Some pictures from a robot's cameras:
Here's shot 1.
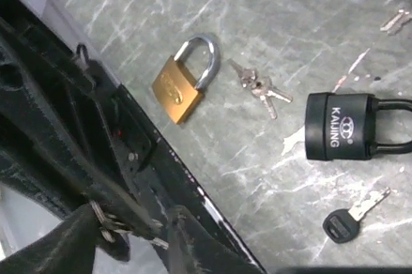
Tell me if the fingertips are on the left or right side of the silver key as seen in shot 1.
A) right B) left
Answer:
B)
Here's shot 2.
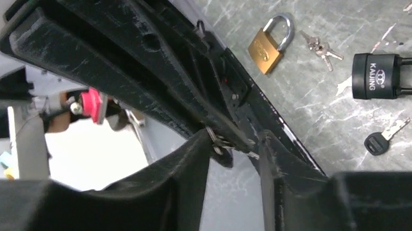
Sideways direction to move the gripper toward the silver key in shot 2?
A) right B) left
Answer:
A)
